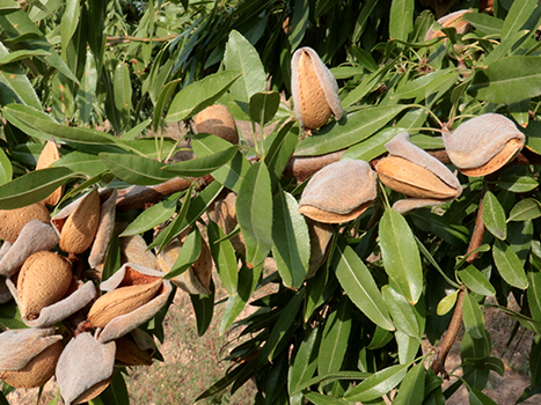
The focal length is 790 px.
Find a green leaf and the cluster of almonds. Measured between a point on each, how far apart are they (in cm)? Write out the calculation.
Green leaf: pixel (348, 131), depth ≈ 38.4 cm
Cluster of almonds: pixel (59, 292), depth ≈ 36.5 cm
Difference in the image plane ≈ 15.6 cm
Depth difference = 38.4 - 36.5 = 1.9 cm
Straight-line distance = √(difference in the image plane² + depth difference²) = √(15.6² + 1.9²) = 15.7 cm
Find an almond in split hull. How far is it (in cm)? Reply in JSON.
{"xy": [416, 175], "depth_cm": 35.3}
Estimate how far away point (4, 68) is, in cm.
46.6
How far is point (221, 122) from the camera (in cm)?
39.6
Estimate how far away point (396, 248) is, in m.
0.37
